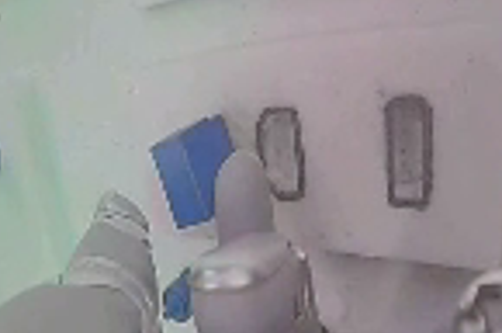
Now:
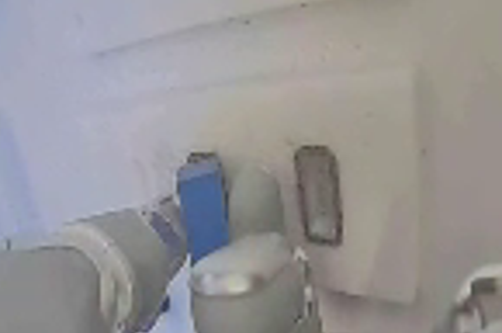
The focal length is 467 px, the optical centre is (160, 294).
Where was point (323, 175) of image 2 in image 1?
[415, 128]
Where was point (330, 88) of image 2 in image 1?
[429, 34]
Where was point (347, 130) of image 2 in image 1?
[444, 80]
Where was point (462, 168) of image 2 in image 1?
out of view
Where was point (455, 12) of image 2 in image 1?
out of view
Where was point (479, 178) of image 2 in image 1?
out of view
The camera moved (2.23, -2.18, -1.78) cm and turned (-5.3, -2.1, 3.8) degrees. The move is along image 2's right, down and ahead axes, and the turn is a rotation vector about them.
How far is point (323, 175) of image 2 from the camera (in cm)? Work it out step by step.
In image 1: (415, 128)
Lens distortion: too large to triangulate
Depth by eye ≈ 11.6 cm
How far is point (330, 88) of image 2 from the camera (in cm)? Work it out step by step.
In image 1: (429, 34)
Lens distortion: too large to triangulate
Depth by eye ≈ 10.4 cm
